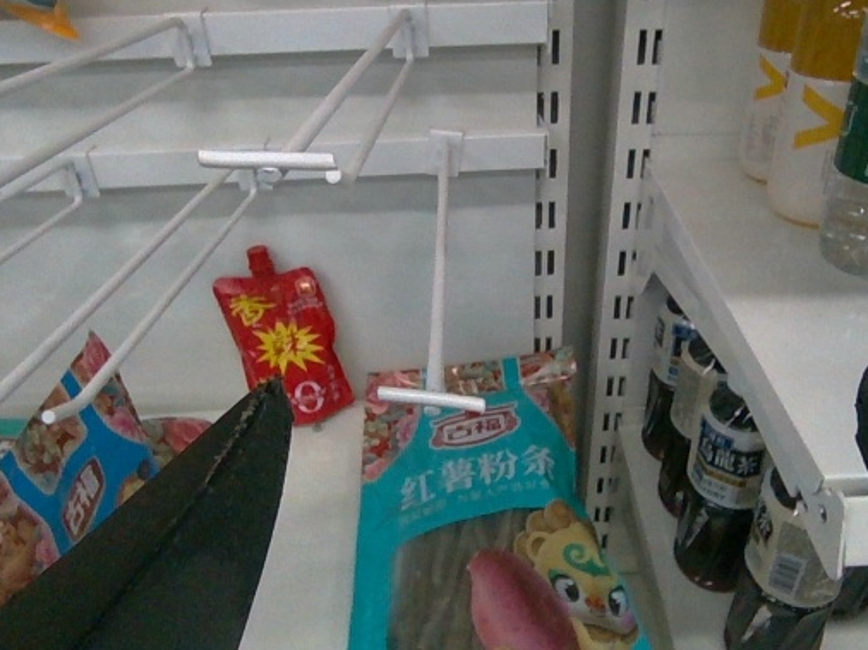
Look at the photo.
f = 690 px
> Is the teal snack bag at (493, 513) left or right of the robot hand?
I'd say left.
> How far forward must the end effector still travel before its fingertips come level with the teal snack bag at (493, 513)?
About 10.3 inches along the axis.
